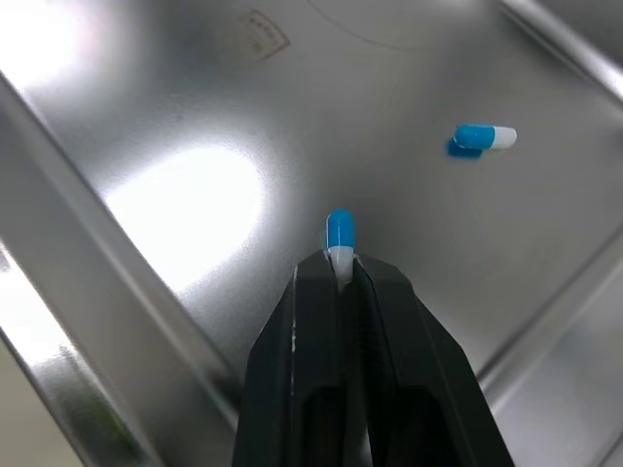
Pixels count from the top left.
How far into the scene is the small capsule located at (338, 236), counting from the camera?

around 10.5 centimetres

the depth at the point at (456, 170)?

around 12.5 centimetres

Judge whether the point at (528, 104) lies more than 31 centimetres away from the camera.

no

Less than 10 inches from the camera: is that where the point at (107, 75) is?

yes

